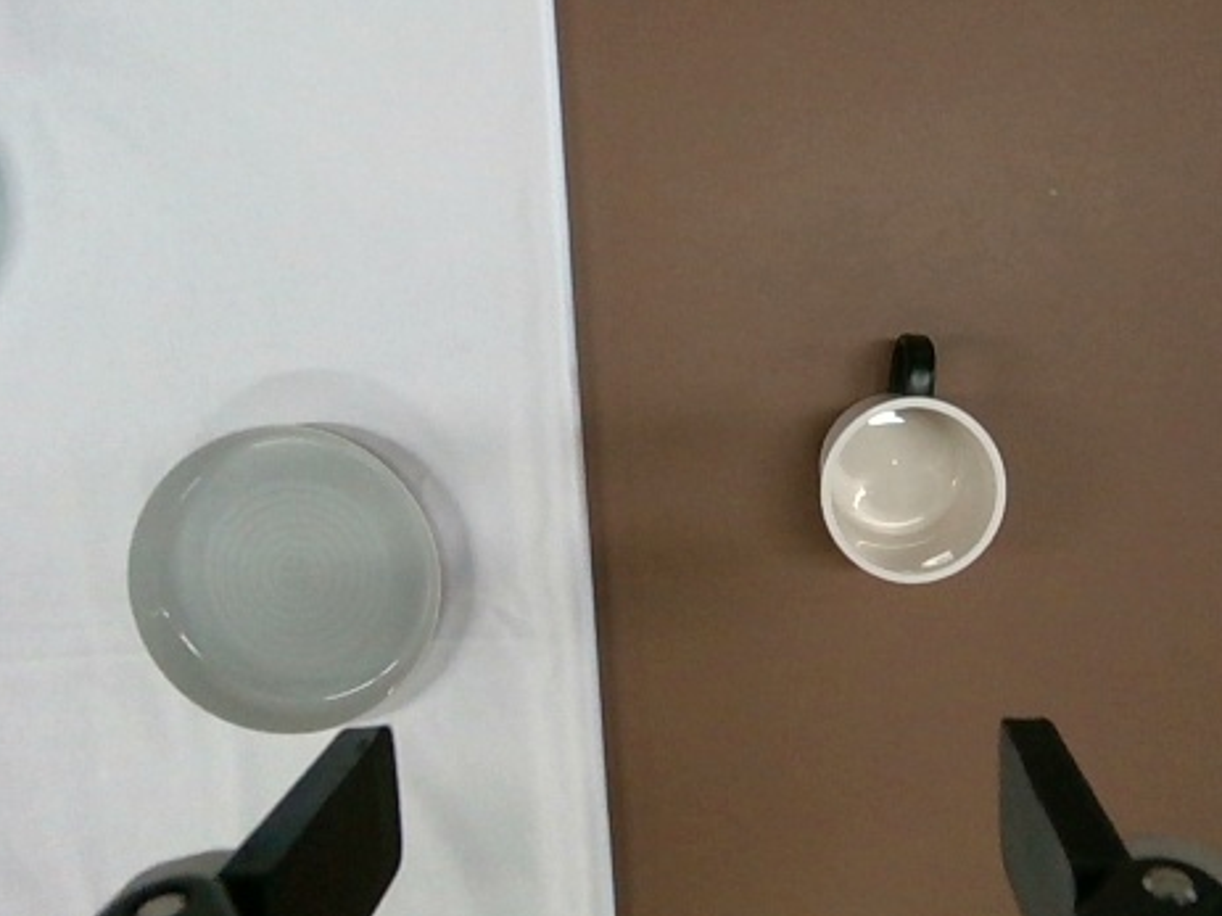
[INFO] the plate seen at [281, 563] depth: 23.6 inches
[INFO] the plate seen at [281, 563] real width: 7.1 inches
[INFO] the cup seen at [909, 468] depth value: 23.4 inches
